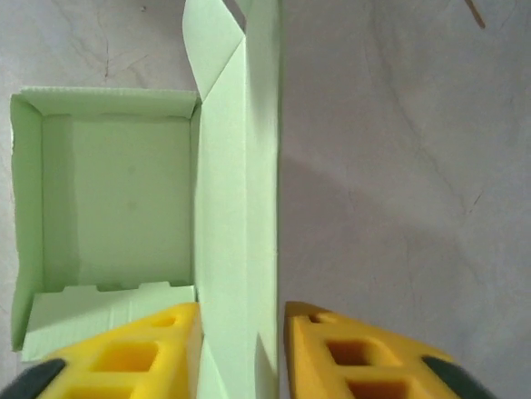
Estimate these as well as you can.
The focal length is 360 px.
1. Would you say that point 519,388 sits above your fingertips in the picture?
no
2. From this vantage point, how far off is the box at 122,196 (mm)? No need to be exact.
246 mm
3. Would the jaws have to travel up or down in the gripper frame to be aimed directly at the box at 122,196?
down
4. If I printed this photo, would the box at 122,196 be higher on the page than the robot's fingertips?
yes
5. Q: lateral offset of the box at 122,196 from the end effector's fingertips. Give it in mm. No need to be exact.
81 mm to the left
